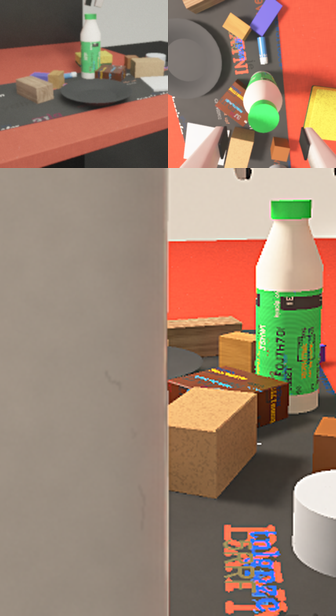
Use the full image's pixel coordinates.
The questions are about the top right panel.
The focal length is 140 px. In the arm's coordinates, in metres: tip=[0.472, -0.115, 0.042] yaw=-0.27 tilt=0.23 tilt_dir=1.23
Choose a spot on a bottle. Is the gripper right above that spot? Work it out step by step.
Bottle: pixel (263, 109)
Spot straight below the gripper: (263, 123)
Offset right in the picture ~ -0.001 m
Offset up in the picture ~ 0.014 m
Picture right, in the arm's axes = (cos(yaw), sin(yaw)) = (cos(-0.27), sin(-0.27)) = (0.964, -0.267)
Picture up, in the arm's axes = (-sin(yaw), cos(yaw)) = (0.267, 0.964)
Move = offset right * picture right + offset up * picture up = -0.001 * (0.964, -0.267) + 0.014 * (0.267, 0.964) = (0.003, 0.014) m
Goal = tip + move = (0.472, -0.115) + (0.003, 0.014) = (0.475, -0.101) m
Distance to move = sqrt(0.003**2 + 0.014**2) = 0.014 m
Lined up (within 0.02 m)? 0.014 < 0.02, so yes
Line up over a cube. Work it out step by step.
Cube: pixel (279, 149)
Spot straight below the gripper: (263, 123)
Offset right in the picture ~ 0.037 m
Offset up in the picture ~ -0.129 m
Picture right, in the arm's axes = (cos(yaw), sin(yaw)) = (cos(-0.27), sin(-0.27)) = (0.964, -0.267)
Picture up, in the arm's axes = (-sin(yaw), cos(yaw)) = (0.267, 0.964)
Move = offset right * picture right + offset up * picture up = 0.037 * (0.964, -0.267) + (-0.129) * (0.267, 0.964) = (0.001, -0.134) m
Goal = tip + move = (0.472, -0.115) + (0.001, -0.134) = (0.473, -0.249) m
Distance to move = sqrt(0.001**2 + (-0.134)**2) = 0.134 m
Lined up already (within 0.02 m)? 0.134 >= 0.02, so no
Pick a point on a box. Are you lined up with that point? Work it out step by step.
Box: pixel (235, 103)
Spot straight below the gripper: (263, 123)
Offset right in the picture ~ -0.053 m
Offset up in the picture ~ -0.029 m, ignoring height (the point only appears above the landing spot because of the viewpoint)
Picture right, in the arm's axes = (cos(yaw), sin(yaw)) = (cos(-0.27), sin(-0.27)) = (0.964, -0.267)
Picture up, in the arm's axes = (-sin(yaw), cos(yaw)) = (0.267, 0.964)
Move = offset right * picture right + offset up * picture up = -0.053 * (0.964, -0.267) + (-0.029) * (0.267, 0.964) = (-0.059, -0.014) m
Goal = tip + move = (0.472, -0.115) + (-0.059, -0.014) = (0.413, -0.129) m
Distance to move = sqrt((-0.059)**2 + (-0.014)**2) = 0.061 m
Lined up (within 0.02 m)? 0.061 >= 0.02, so no
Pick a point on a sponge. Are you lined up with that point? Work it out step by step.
Sponge: pixel (327, 111)
Spot straight below the gripper: (263, 123)
Offset right in the picture ~ 0.128 m
Offset up in the picture ~ -0.046 m, ignoring height (the point only appears above the landing spot because of the viewpoint)
Picture right, in the arm's axes = (cos(yaw), sin(yaw)) = (cos(-0.27), sin(-0.27)) = (0.964, -0.267)
Picture up, in the arm's axes = (-sin(yaw), cos(yaw)) = (0.267, 0.964)
Move = offset right * picture right + offset up * picture up = 0.128 * (0.964, -0.267) + (-0.046) * (0.267, 0.964) = (0.111, -0.079) m
Goal = tip + move = (0.472, -0.115) + (0.111, -0.079) = (0.583, -0.194) m
Distance to move = sqrt(0.111**2 + (-0.079)**2) = 0.136 m
Lined up (within 0.02 m)? 0.136 >= 0.02, so no
